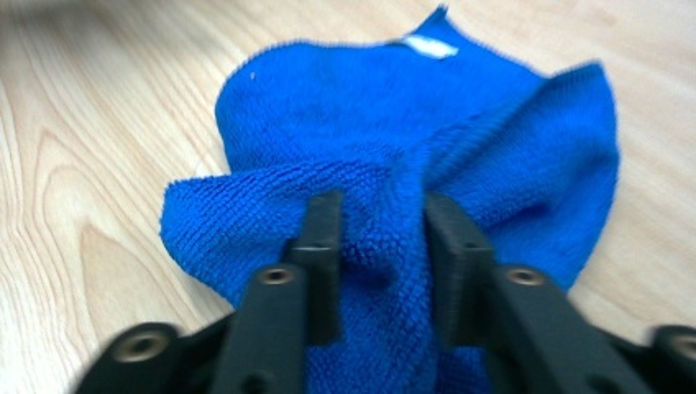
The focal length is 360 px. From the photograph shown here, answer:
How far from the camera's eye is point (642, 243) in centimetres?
13.0

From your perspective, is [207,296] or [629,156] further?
[629,156]

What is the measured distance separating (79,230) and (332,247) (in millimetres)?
132

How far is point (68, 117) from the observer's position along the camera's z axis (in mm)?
188

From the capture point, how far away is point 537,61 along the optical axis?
188 millimetres

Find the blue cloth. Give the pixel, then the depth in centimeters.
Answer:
[370,123], 15.2 centimeters

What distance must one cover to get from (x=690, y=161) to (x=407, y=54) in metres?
0.130

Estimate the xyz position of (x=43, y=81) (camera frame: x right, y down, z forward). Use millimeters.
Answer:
(-177, -67, 207)

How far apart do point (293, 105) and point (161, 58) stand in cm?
11.5

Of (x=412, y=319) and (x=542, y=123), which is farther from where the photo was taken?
(x=542, y=123)

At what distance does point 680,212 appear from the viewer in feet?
0.445

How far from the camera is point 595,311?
11.8 centimetres

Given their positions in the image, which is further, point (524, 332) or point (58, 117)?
point (58, 117)

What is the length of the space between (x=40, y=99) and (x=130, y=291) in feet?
0.470

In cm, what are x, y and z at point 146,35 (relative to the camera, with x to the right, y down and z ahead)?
(-12.8, -10.3, 22.6)

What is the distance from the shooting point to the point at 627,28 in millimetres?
199

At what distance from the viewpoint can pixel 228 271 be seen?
10.5 cm

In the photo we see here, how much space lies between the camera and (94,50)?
0.724 ft
